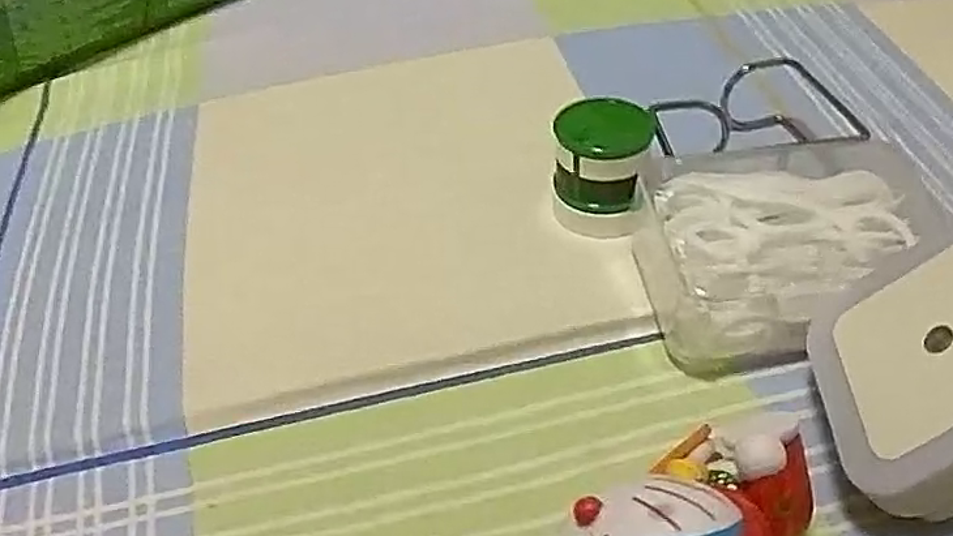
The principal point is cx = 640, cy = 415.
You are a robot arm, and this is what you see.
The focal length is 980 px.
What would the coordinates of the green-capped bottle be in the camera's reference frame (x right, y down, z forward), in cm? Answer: -0.2, -5.7, 27.7
